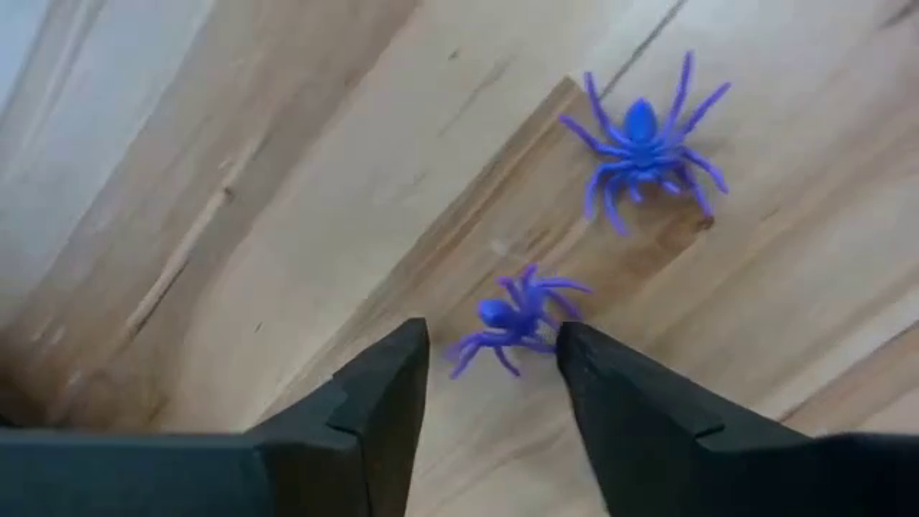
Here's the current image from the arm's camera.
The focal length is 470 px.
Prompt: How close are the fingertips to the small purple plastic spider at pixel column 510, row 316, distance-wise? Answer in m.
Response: That's about 0.010 meters.

